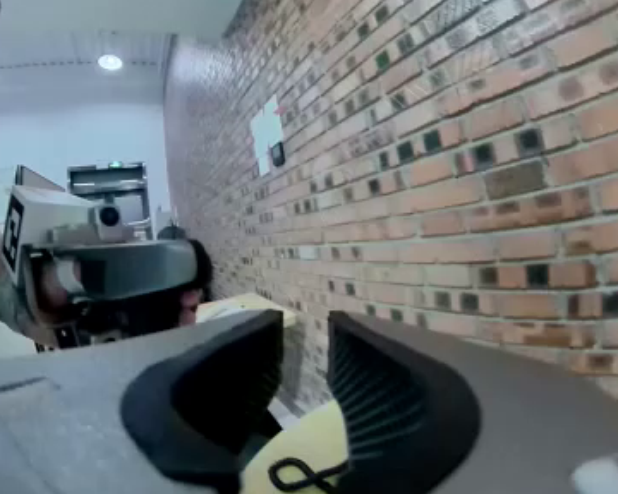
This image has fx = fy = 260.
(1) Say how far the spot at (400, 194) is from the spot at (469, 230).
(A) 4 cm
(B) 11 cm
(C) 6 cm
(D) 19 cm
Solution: (D)
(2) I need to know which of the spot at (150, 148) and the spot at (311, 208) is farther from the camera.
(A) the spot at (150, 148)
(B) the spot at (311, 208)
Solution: (A)
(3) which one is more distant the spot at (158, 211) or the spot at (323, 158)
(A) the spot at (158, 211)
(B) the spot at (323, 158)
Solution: (A)
